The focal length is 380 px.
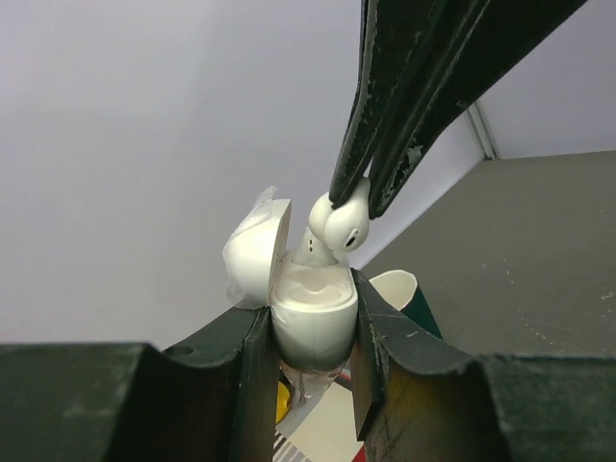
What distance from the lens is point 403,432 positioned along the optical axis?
0.060 meters

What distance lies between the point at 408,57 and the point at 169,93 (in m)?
0.579

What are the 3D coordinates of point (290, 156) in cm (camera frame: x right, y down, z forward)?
(-4.1, -13.6, 67.9)

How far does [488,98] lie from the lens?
0.818 metres

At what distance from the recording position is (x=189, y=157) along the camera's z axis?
0.603 meters

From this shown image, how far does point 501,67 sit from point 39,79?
2.005 feet

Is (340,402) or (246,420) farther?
(340,402)

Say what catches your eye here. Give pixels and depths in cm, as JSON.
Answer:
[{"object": "white charging case", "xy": [313, 322], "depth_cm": 9.7}]

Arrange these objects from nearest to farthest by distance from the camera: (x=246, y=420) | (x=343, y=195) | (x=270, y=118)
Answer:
(x=246, y=420) < (x=343, y=195) < (x=270, y=118)

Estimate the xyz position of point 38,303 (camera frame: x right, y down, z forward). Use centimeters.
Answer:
(-39.0, 10.3, 53.0)

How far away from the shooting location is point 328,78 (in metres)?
0.698

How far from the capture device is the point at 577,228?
513 mm

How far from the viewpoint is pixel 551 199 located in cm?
59.9

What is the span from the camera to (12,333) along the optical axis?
0.518 meters

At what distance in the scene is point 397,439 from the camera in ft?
0.212

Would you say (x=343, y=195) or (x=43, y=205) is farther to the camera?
(x=43, y=205)

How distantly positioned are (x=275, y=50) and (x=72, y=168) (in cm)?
37.6

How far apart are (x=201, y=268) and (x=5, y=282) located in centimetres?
26.4
